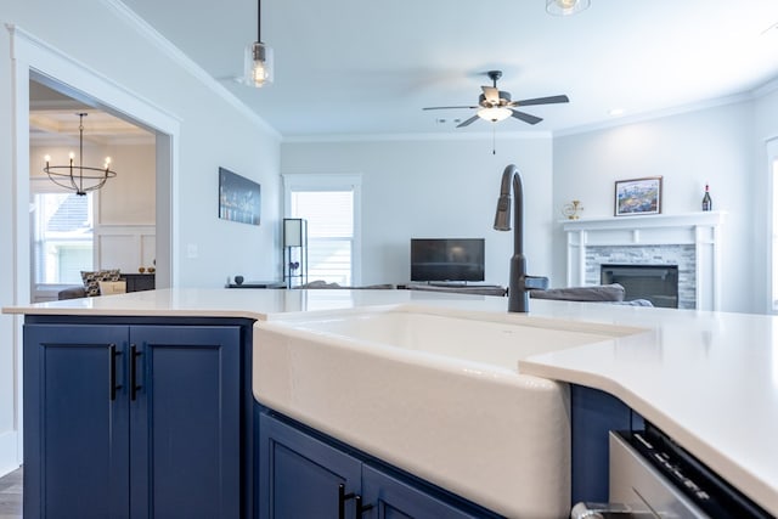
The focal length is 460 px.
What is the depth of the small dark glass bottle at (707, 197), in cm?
512.5
